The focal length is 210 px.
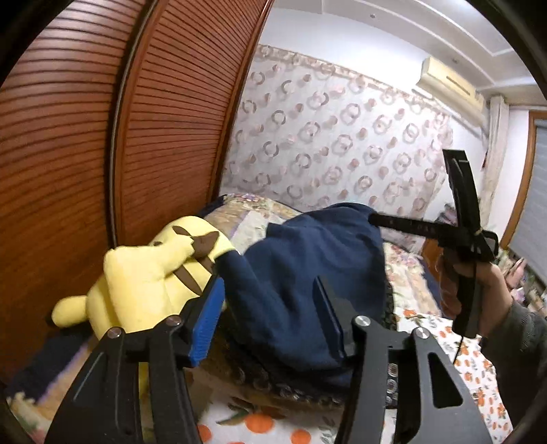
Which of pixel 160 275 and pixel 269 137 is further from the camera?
pixel 269 137

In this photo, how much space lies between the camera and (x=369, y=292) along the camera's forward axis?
187 millimetres

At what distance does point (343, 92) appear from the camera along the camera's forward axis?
4.839 ft

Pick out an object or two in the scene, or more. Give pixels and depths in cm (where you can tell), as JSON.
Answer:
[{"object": "dark patterned cloth", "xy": [284, 386], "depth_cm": 12.4}, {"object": "brown slatted wardrobe doors", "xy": [103, 137], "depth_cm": 32.2}, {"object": "navy blue garment", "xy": [308, 273]}, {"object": "yellow plush toy", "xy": [147, 283], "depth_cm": 27.1}, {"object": "orange-print sheet", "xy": [444, 342]}]

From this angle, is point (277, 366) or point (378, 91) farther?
point (378, 91)

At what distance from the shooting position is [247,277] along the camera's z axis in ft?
0.460

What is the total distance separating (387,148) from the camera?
1.579 meters

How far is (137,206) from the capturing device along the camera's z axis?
0.545 m

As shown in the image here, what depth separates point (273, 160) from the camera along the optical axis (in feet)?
6.071

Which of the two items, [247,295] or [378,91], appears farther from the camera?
[378,91]

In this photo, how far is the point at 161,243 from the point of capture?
0.366 m

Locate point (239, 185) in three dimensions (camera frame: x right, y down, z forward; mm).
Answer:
(-275, -437, 2013)

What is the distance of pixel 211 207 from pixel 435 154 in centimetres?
201.7

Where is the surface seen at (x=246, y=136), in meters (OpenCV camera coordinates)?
(-0.198, -0.873, 1.810)

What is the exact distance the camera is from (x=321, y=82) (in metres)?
1.478

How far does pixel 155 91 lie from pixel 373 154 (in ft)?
5.840

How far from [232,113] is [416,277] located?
4.431 ft

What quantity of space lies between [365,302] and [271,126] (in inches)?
72.72
